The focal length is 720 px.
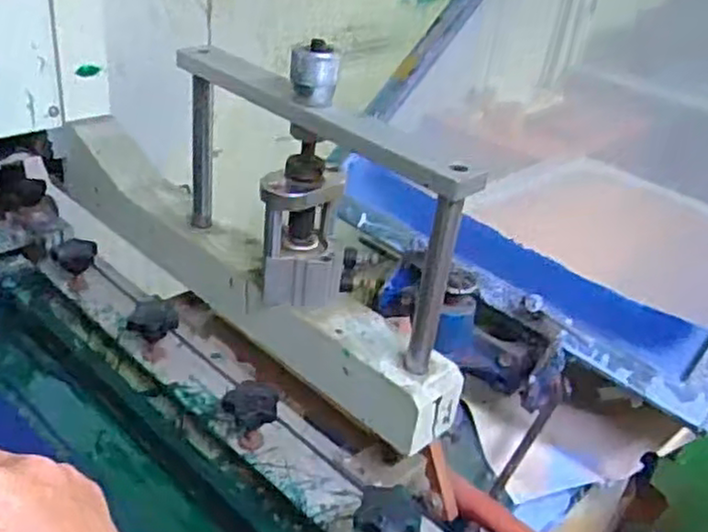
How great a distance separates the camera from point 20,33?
0.777 meters

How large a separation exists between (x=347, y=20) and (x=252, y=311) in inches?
54.37

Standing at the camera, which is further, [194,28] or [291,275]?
[194,28]

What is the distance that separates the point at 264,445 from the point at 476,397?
0.603 meters

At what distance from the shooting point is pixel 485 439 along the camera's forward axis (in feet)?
3.732

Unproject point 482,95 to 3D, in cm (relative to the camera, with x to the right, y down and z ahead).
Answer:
(43.4, -57.2, 241.0)

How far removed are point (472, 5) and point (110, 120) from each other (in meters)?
0.878

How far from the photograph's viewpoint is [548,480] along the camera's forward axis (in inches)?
45.32

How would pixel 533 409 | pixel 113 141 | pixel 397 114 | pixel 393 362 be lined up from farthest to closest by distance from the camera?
pixel 397 114
pixel 533 409
pixel 113 141
pixel 393 362

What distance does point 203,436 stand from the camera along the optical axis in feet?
2.150

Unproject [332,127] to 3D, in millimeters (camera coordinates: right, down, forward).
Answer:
(-17, -109, 568)

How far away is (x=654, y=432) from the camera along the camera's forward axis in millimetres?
1186

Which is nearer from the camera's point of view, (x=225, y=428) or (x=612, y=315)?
(x=225, y=428)

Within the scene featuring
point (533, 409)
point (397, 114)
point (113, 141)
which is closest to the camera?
point (113, 141)

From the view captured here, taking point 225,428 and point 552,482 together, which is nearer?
point 225,428

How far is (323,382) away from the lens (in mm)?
646

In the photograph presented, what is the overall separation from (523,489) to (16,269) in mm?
805

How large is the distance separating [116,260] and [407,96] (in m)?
0.688

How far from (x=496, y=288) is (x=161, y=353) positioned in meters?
0.581

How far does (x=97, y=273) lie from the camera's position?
2.682ft

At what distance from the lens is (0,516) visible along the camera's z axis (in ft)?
0.973

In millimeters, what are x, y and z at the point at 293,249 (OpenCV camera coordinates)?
(-54, -14, 644)

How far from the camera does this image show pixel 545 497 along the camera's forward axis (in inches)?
45.13
